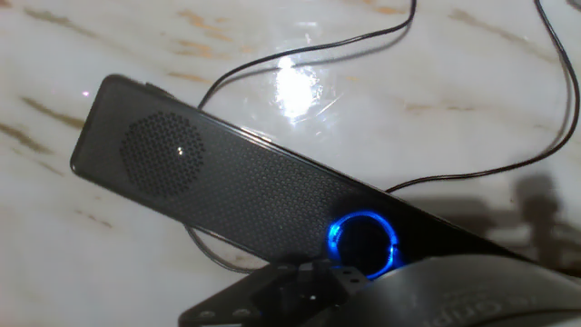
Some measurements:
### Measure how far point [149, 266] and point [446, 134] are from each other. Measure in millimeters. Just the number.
214

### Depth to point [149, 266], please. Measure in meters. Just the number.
0.278

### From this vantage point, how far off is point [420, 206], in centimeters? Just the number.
26.5

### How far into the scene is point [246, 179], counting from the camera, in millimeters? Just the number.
213

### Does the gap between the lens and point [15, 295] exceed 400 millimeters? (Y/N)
N

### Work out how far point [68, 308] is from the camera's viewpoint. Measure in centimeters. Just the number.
28.3

